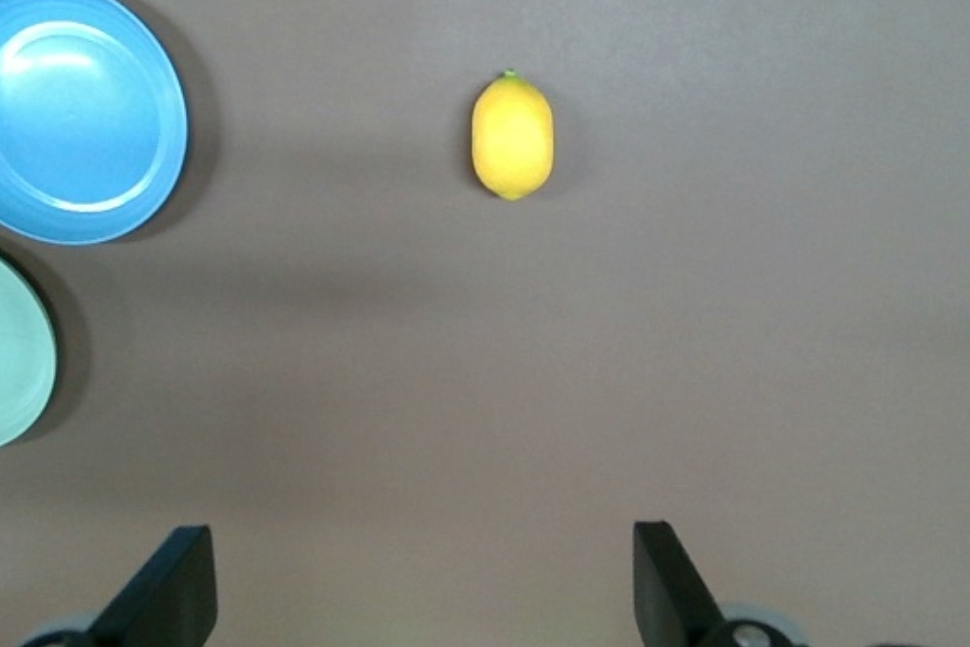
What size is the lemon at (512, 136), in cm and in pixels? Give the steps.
Real size ~ 9.3 cm
Edge pixels: (512, 70), (512, 199)
Size in pixels = 199 - 70 = 129 px
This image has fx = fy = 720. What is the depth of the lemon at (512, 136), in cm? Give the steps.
Depth = focal length * real size / size in pixels = 720 * 9.3 / 129 = 51.9 cm
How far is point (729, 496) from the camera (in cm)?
62.7
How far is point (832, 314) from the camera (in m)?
0.582
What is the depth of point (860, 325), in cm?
58.4
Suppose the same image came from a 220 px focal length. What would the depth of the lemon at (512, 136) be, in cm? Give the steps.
Depth = focal length * real size / size in pixels = 220 * 9.3 / 129 = 15.9 cm
